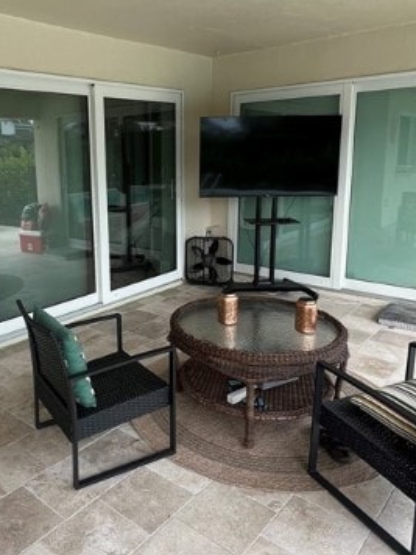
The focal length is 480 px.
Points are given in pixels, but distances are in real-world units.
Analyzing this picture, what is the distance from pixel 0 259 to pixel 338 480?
2734 millimetres

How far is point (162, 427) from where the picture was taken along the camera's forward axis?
2.78 metres

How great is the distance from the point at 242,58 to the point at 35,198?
2.89 meters

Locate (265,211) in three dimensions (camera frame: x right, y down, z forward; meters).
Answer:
(0.59, -0.79, 5.61)

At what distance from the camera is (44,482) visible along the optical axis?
2.26 metres

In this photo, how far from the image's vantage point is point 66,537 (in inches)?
77.7

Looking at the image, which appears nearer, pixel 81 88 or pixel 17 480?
pixel 17 480

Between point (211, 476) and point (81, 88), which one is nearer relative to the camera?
point (211, 476)

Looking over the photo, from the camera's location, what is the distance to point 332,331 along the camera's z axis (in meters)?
2.94

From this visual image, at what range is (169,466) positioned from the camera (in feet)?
8.09

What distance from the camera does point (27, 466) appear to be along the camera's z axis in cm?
236

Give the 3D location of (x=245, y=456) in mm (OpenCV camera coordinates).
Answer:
(150, 887, 2580)

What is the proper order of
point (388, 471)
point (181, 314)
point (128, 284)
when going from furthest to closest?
point (128, 284)
point (181, 314)
point (388, 471)

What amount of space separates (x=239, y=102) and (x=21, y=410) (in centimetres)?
408

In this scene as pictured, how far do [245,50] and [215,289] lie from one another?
258cm

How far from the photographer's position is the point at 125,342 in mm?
3820

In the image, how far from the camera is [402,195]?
4797 mm

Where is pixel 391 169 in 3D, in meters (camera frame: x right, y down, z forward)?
(1.65, -1.05, 4.81)

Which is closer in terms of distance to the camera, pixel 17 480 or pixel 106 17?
pixel 17 480

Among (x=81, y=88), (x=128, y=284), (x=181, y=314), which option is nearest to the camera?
(x=181, y=314)

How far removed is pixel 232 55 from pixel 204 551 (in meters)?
4.78

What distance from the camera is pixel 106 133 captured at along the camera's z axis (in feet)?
13.9

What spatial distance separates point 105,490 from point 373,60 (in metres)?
4.25
